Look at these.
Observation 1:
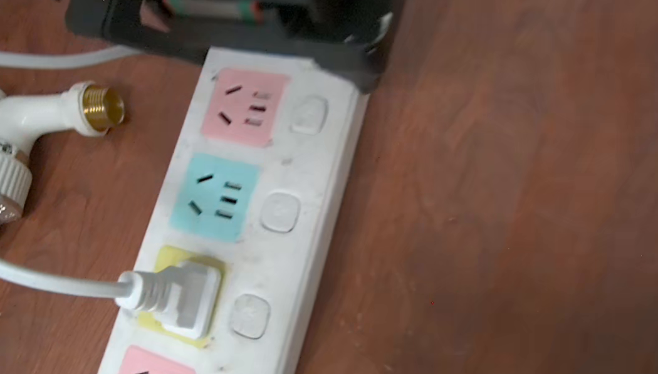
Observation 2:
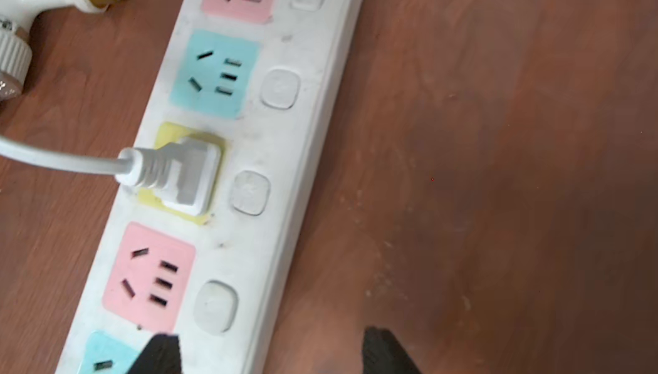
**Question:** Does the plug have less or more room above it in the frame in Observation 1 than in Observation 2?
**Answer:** more

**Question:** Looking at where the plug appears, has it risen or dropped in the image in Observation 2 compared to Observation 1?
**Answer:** risen

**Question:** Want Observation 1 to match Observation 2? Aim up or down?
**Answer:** down

